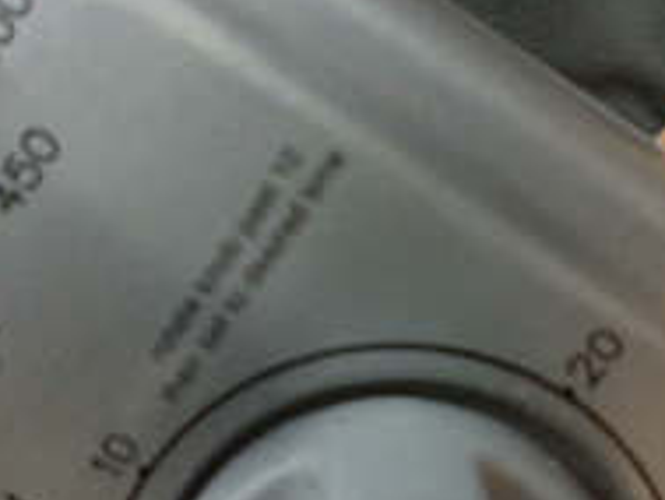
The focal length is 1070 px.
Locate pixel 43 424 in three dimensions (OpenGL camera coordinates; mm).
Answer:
(-21, -12, -77)

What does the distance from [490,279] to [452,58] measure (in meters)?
0.016

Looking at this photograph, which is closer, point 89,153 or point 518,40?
point 89,153

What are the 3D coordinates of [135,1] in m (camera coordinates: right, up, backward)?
(-0.013, 0.016, -0.071)

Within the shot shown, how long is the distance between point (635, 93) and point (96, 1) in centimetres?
29.4

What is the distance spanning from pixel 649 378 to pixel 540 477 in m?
0.011

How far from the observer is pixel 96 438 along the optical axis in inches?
3.06

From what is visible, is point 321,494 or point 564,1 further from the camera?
point 564,1

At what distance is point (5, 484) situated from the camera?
0.078 m

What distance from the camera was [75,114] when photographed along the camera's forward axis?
0.237 ft

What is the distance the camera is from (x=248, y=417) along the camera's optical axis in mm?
78

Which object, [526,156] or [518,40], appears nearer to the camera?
[526,156]

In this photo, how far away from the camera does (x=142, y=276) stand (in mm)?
75

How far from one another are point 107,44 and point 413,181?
0.074 feet

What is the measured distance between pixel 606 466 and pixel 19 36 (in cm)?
5.1

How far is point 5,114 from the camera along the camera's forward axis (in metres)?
0.072

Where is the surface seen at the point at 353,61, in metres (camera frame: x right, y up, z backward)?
(0.001, 0.013, -0.072)

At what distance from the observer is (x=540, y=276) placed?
76mm

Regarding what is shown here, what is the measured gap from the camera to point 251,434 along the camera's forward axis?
0.257ft

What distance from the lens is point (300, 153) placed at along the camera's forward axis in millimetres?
73
